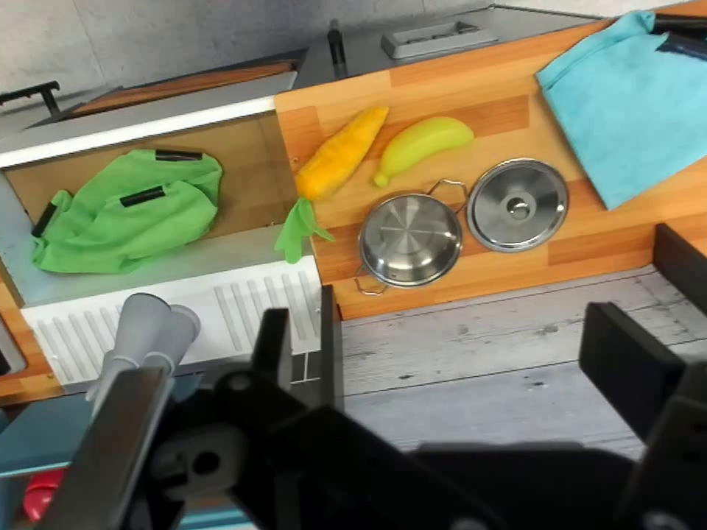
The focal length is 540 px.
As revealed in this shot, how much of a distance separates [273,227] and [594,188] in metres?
0.338

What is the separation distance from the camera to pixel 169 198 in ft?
1.895

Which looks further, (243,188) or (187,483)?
(243,188)

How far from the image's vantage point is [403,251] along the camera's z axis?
0.531 m

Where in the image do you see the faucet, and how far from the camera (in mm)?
(145, 331), 390 mm

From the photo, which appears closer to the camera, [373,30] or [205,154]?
[205,154]

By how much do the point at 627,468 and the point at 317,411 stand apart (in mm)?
52

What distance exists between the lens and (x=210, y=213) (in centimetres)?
56.7

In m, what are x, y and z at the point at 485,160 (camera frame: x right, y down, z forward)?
(0.121, -0.096, 0.495)

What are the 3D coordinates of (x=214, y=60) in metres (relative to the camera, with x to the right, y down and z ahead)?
(-0.249, -0.367, 0.968)

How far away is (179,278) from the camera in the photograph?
1.794 ft

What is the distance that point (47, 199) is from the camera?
0.594 metres

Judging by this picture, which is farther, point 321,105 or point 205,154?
point 205,154

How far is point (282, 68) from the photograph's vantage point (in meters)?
0.694

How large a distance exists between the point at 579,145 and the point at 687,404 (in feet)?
1.378

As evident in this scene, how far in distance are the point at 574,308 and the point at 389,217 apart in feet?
0.645

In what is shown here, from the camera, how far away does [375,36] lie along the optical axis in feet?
2.737

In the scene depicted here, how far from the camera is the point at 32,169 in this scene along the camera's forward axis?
57.9 centimetres
